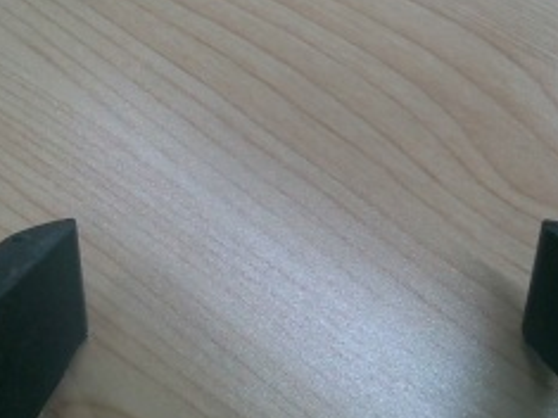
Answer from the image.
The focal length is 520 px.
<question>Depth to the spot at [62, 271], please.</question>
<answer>about 8 cm</answer>
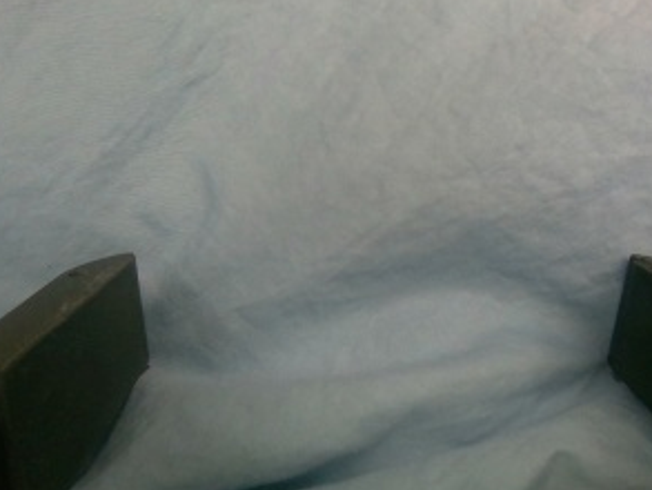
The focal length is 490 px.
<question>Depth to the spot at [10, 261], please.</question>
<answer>about 11 cm</answer>
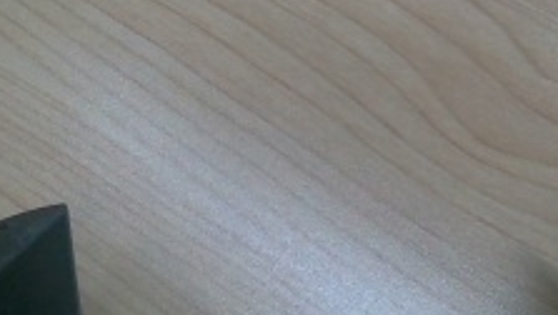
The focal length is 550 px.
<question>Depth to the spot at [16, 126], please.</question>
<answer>about 12 cm</answer>
